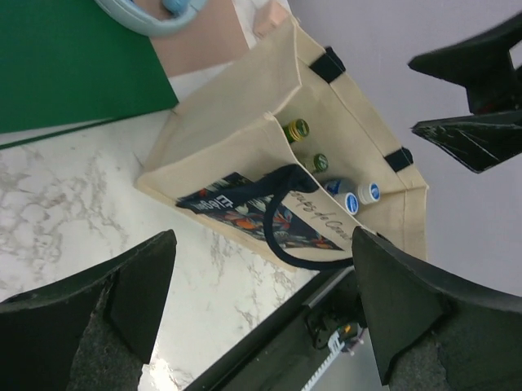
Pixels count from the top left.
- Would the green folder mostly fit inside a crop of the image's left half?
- Yes.
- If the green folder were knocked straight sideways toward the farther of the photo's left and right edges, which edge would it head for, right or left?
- Right.
